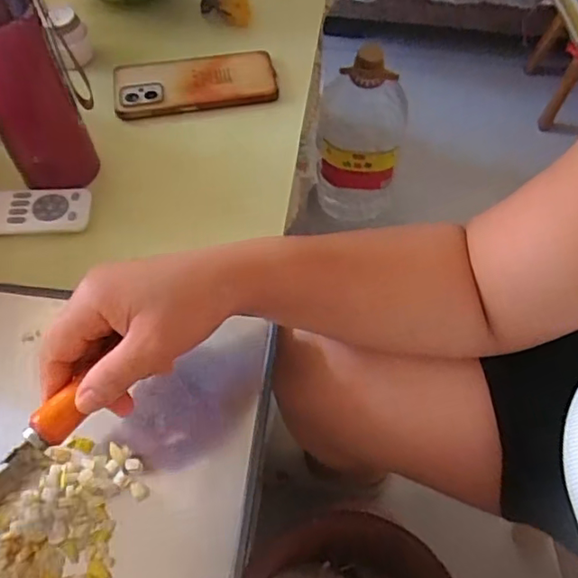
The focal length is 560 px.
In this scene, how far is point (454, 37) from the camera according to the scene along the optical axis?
1309mm

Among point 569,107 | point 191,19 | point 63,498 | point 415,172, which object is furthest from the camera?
point 415,172

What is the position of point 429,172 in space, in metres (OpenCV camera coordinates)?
(0.357, -0.295, 1.406)

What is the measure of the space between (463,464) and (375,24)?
3.764 feet

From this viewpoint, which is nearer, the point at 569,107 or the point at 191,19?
the point at 191,19

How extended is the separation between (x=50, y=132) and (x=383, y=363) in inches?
12.76

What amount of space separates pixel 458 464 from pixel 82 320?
0.31 metres

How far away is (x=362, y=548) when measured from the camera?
1.960ft

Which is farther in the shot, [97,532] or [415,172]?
[415,172]

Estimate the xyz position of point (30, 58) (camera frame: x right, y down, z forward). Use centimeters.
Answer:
(-18.5, -16.5, 40.4)

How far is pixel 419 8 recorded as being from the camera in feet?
4.19

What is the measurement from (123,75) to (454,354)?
42.1cm

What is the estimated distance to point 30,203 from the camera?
483 mm

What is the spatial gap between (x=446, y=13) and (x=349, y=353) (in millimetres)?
1161

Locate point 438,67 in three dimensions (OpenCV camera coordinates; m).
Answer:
(0.359, -0.532, 1.324)

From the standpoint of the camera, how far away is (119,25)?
25.33 inches

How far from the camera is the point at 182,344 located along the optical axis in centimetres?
31.2

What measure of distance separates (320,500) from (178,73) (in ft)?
1.66

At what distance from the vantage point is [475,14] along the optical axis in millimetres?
1290

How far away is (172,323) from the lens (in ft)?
1.00

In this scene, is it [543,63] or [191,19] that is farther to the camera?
[543,63]

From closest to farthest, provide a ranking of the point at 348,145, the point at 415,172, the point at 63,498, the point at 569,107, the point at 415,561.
the point at 63,498
the point at 415,561
the point at 348,145
the point at 569,107
the point at 415,172

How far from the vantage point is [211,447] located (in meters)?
0.46
